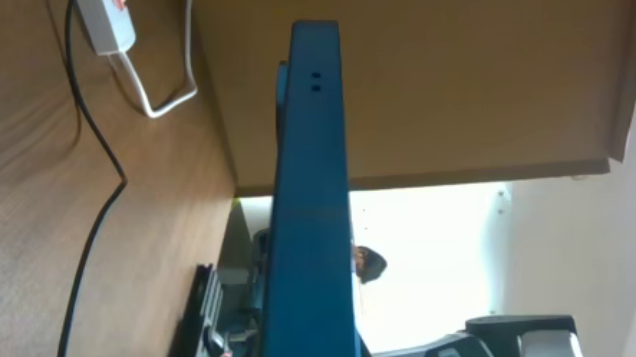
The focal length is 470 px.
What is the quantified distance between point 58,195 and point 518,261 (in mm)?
3302

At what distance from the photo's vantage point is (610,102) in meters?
0.891

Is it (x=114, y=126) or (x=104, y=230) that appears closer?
(x=104, y=230)

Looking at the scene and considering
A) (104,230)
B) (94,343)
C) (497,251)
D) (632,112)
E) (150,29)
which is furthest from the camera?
(497,251)

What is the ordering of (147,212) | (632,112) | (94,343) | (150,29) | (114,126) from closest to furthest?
(94,343) → (114,126) → (147,212) → (150,29) → (632,112)

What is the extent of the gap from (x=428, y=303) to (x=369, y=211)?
0.905 meters

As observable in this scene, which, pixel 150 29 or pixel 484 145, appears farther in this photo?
pixel 484 145

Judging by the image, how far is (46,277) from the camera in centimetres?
34.7

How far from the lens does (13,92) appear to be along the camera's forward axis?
0.336m

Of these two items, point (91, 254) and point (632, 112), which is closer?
point (91, 254)

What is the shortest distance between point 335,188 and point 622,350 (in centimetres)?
437.9

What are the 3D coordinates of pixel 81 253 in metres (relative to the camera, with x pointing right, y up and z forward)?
(-0.202, -0.064, 0.395)

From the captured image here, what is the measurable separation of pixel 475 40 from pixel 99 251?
28.03 inches

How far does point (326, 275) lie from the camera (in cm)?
8.0

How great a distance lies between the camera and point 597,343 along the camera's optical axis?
11.578 ft

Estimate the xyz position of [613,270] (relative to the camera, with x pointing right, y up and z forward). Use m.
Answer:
(2.045, -0.635, 3.208)

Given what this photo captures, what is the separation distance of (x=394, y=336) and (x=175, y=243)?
3.253m

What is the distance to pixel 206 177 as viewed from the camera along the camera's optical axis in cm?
78.2

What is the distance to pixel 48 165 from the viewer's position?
14.37 inches

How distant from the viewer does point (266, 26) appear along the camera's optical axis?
2.768 feet

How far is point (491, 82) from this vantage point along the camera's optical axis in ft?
2.884

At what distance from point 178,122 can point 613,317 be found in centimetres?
377.2

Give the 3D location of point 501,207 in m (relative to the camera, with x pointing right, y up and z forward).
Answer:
(1.189, -0.185, 3.017)
